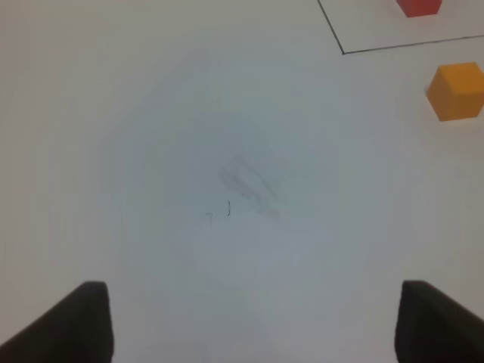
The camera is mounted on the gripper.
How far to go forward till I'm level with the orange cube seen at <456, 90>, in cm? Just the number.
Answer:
33.9
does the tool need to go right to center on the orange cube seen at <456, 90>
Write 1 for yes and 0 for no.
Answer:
1
